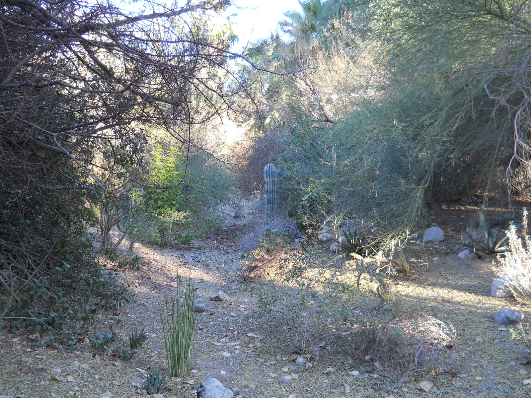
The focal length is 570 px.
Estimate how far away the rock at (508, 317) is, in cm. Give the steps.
Edge pixels: (493, 316), (524, 316)
Actual span ≈ 32.6 cm
Apparent span = 524 - 493 = 31 px
Distance from the camera = focal length * actual span / apparent span = 570 * 32.6 / 31 = 599.4 cm
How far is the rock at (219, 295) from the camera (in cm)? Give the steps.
Edge pixels: (210, 298), (226, 295)
Actual span ≈ 20.4 cm
Apparent span = sqrt((226 - 210)^2 + (298 - 295)^2) = 16 px
Distance from the camera = focal length * actual span / apparent span = 570 * 20.4 / 16 = 726.8 cm
